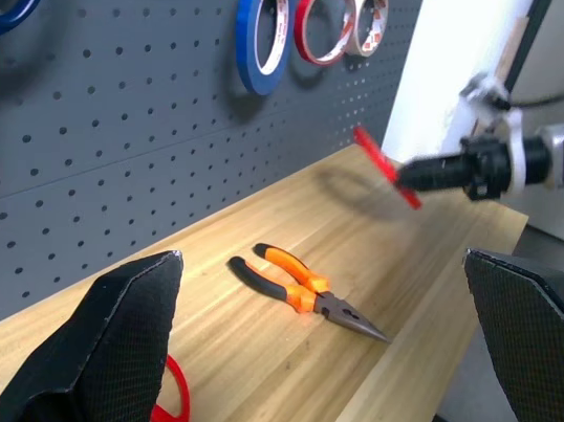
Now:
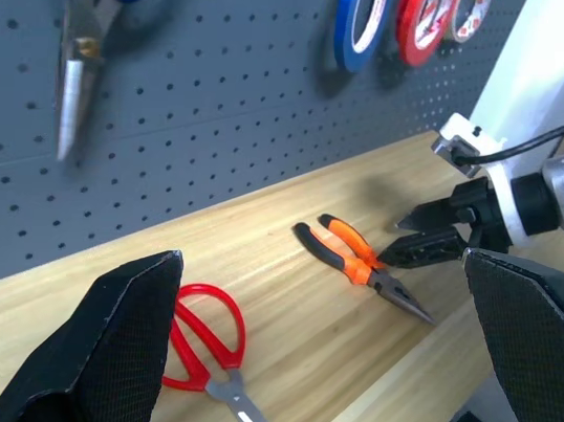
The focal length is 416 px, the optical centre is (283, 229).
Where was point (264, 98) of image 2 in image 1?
[176, 132]
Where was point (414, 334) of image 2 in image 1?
[370, 356]
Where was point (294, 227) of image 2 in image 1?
[228, 263]
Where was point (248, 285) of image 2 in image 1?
[186, 335]
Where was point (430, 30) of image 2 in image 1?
[336, 47]
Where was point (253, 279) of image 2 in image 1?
[190, 327]
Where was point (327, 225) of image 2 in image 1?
[263, 255]
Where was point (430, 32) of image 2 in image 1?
[336, 49]
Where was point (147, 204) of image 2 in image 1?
[56, 264]
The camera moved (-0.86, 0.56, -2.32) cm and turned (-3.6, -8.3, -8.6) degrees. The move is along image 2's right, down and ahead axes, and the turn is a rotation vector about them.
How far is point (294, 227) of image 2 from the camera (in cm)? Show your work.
Match in image 1: (228, 263)
Lens distortion: small
Without the rotation = (228, 263) rotated by (3.6, 8.3, 8.6) degrees = (286, 233)
Disparity in x = 286 − 294 = -8 px, too small to triangulate
Estimated depth ≈ 44.1 cm
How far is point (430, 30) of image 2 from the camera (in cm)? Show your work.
Match in image 1: (336, 47)
Lens distortion: small
Without the rotation = (336, 47) rotated by (3.6, 8.3, 8.6) degrees = (432, 23)
Disparity in y = 23 − 30 = -7 px, too small to triangulate
Estimated depth ≈ 46.4 cm
